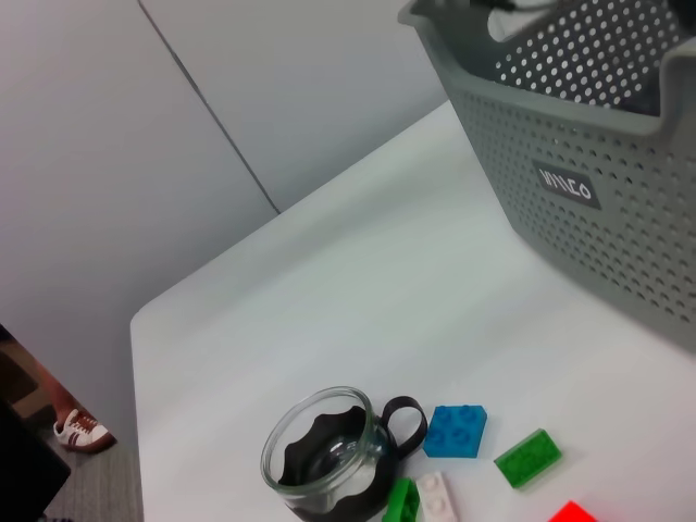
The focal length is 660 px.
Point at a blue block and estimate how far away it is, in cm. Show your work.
Pixel: (456, 431)
Endpoints: (428, 430), (483, 432)
Apparent size = √((483 - 428)² + (432 - 430)²) = 55 px
Actual size ≈ 3.3 cm
Distance from the camera = focal length × actual size / apparent size = 660 × 3.3 / 55 = 39.6 cm
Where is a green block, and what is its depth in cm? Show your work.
Pixel: (530, 456)
Endpoints: (504, 476), (553, 441)
Apparent size = √((553 - 504)² + (476 - 441)²) = 60 px
Actual size ≈ 3.2 cm
Distance from the camera = focal length × actual size / apparent size = 660 × 3.2 / 60 = 35.2 cm
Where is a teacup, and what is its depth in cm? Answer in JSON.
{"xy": [332, 456], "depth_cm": 41.3}
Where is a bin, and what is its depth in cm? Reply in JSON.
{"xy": [564, 190], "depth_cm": 36.5}
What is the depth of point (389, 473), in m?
0.37
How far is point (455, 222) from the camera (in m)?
0.59
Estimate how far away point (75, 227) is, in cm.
81.5
